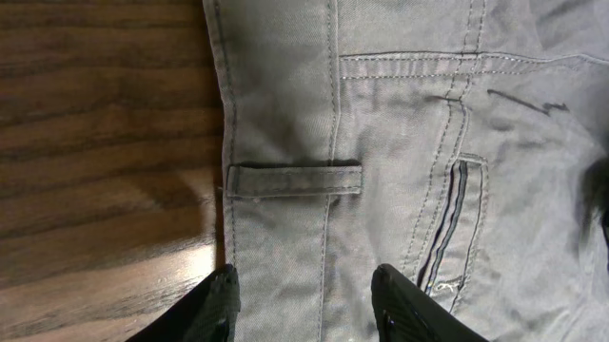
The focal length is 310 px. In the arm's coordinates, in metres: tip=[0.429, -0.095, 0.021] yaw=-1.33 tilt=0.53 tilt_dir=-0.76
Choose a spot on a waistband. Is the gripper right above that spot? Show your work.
Waistband: pixel (286, 238)
Spot straight below the gripper: (274, 248)
Offset right in the picture ≈ 0.005 m
Offset up in the picture ≈ 0.004 m
Picture right, in the arm's axes = (cos(yaw), sin(yaw)) = (cos(-1.33), sin(-1.33)) = (0.238, -0.971)
Picture up, in the arm's axes = (-sin(yaw), cos(yaw)) = (0.971, 0.238)
Move = offset right × picture right + offset up × picture up = 0.005 × (0.238, -0.971) + 0.004 × (0.971, 0.238) = (0.005, -0.004) m
Goal = tip + move = (0.429, -0.095) + (0.005, -0.004) = (0.434, -0.099) m
Distance to move = √(0.005² + (-0.004)²) = 0.006 m
Lined up (within 0.02 m)? 0.006 < 0.02, so yes
